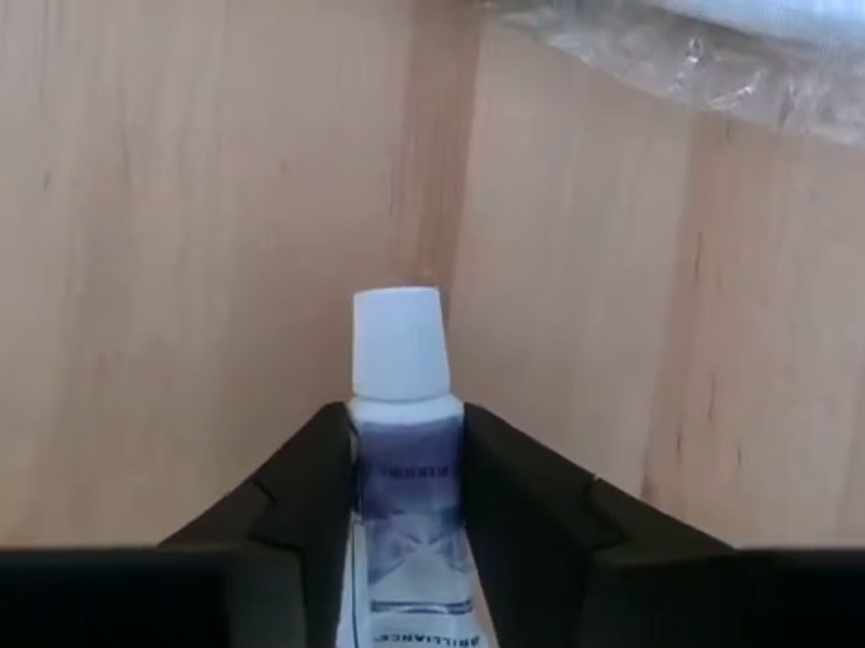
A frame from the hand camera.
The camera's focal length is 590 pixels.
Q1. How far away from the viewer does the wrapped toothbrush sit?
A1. Approximately 12.0 cm

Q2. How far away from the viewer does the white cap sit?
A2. Approximately 9.8 cm

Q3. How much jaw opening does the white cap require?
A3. Approximately 1.6 cm

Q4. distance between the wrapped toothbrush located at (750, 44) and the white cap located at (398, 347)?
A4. Approximately 9.9 cm

